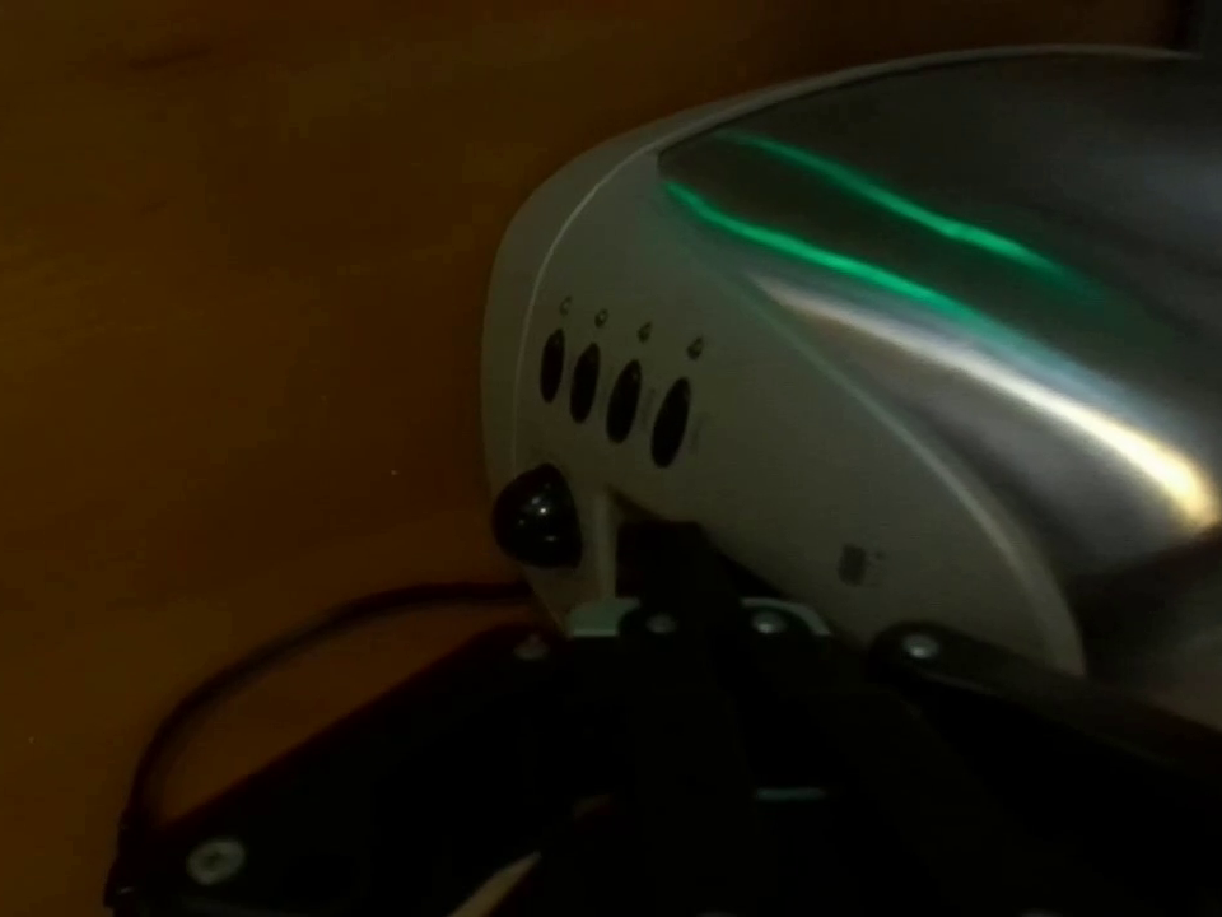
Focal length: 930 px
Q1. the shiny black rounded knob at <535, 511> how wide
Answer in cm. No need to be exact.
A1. 2

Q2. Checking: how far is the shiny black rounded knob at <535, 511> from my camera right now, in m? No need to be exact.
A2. 0.21

